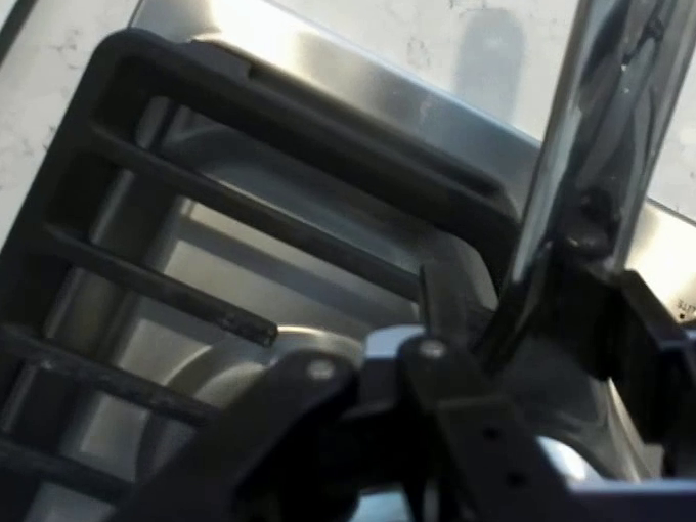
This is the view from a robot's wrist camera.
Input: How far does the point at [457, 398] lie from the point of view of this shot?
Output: 10.6 cm
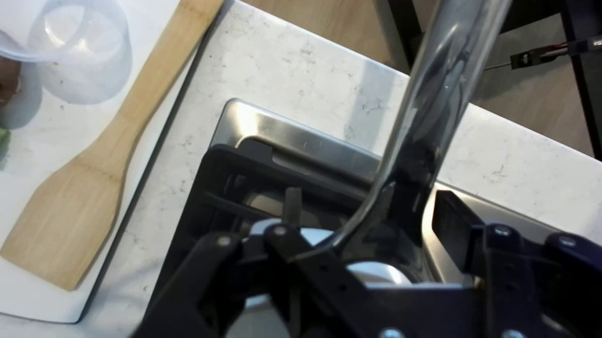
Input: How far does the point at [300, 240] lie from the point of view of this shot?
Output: 11.6 cm
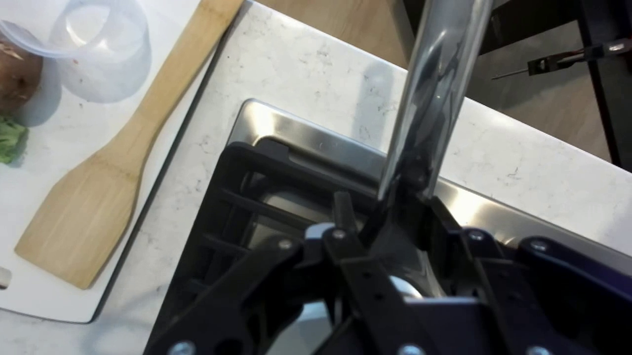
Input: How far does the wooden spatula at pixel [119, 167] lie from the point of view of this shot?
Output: 27.7 cm
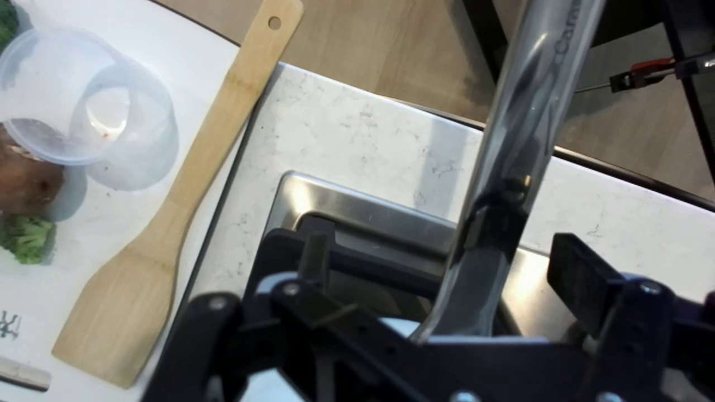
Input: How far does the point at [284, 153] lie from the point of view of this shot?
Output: 29.8 cm
